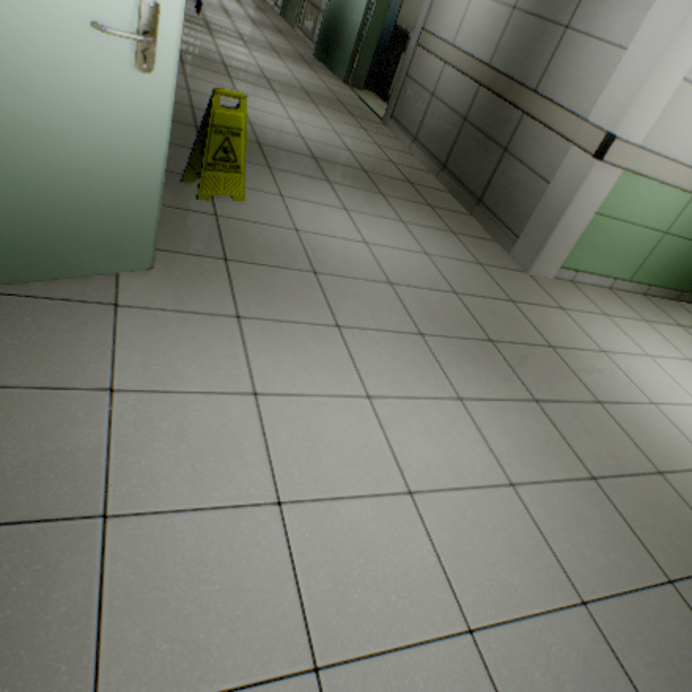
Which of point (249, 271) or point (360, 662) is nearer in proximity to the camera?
point (360, 662)

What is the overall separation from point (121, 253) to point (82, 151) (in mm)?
464

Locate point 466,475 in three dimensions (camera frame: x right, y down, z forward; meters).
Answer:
(0.49, 0.53, 2.01)

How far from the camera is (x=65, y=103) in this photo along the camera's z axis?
5.72 feet

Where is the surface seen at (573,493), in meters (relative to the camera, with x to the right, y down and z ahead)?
(1.00, 0.65, 2.13)

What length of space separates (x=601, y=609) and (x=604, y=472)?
2.55 ft

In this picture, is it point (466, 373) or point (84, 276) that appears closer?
point (84, 276)

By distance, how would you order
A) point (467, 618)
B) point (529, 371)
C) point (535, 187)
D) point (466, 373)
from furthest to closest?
point (535, 187) → point (529, 371) → point (466, 373) → point (467, 618)

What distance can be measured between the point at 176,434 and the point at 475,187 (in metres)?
4.00

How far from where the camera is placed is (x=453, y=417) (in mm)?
2278

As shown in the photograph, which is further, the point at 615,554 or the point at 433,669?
the point at 615,554

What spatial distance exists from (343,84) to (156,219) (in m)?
6.67

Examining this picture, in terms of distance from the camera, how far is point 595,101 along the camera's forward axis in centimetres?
360

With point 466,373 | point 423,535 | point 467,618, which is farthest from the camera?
point 466,373

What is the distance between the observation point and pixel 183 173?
338 centimetres

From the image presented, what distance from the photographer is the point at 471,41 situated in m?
5.04

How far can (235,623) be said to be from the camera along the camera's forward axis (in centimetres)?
131

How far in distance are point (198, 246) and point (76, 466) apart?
1.49 meters

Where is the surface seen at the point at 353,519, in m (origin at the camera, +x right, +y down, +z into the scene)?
(0.03, 0.59, 1.67)

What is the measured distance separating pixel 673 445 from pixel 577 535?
3.99 ft

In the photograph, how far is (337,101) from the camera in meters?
6.73

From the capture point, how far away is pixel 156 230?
2.26 meters

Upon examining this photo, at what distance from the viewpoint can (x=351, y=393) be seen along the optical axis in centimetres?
218
